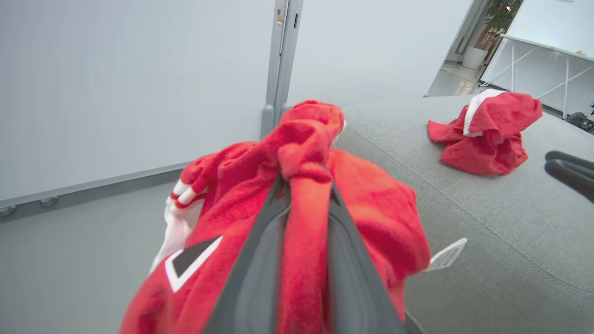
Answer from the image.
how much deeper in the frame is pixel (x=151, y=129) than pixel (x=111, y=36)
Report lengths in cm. 14.1
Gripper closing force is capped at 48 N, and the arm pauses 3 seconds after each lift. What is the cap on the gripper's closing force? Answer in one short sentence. The closing force is capped at 48 N.
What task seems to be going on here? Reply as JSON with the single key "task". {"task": "picking up red clothing from a grey surface"}
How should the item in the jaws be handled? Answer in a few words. Grip firmly and lift it slowly.
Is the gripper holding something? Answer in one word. Yes
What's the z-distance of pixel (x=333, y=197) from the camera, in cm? 8.0
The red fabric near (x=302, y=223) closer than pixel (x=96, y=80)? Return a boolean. true
